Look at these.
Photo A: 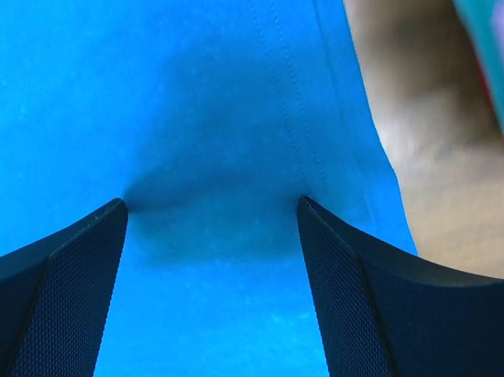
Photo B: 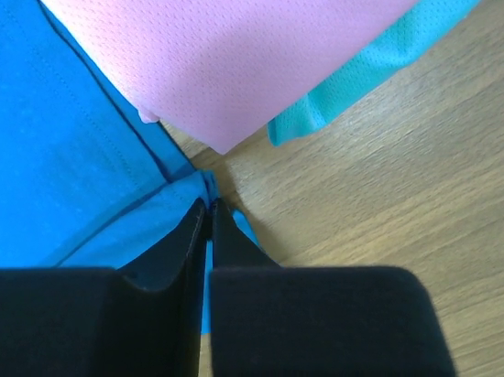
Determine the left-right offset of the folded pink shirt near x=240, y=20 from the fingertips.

Right by 9 mm

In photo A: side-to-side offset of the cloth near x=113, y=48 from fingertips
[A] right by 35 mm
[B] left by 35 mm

B

